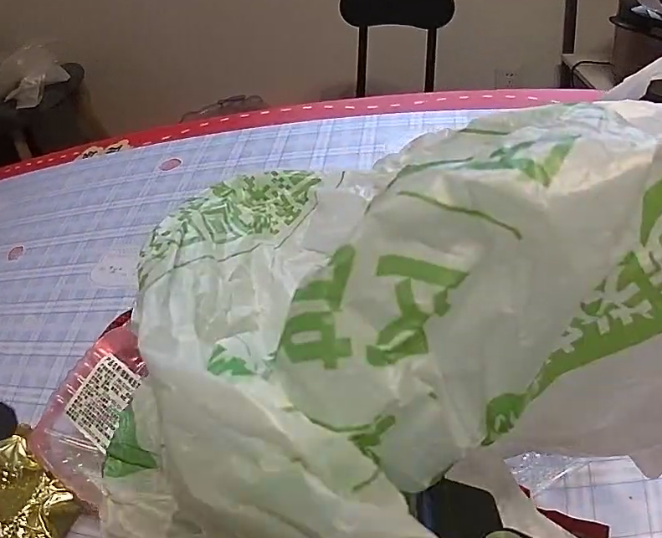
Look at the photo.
is the point at column 92, row 30 nearer to camera compared to the point at column 430, row 28
Yes or no?
no
closer one? the point at column 578, row 250 / the point at column 218, row 2
the point at column 578, row 250
What is the distance between the camera and the point at column 69, row 292?
0.478 metres
From where this photo was taken, how far away is the point at column 212, row 440?
0.070 metres
Please report the distance between the lens and the point at column 152, row 74.
1.347 metres
Kindly provide the distance between the point at column 152, row 74 and the point at column 69, row 292.
1.076 metres
